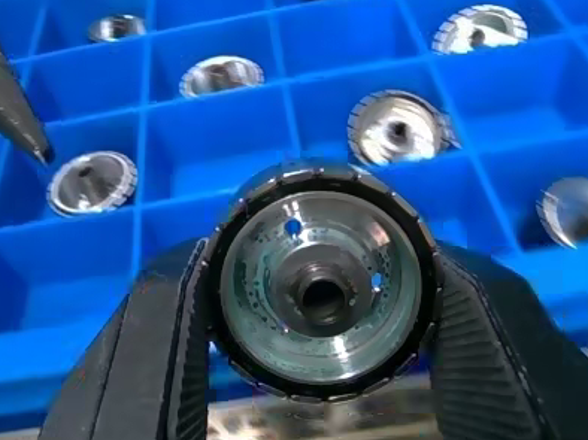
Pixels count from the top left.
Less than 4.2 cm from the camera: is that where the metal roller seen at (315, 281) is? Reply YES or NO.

NO

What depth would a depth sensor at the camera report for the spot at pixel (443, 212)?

approx. 21.0 cm

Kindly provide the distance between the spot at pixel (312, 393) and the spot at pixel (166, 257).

approx. 3.3 cm

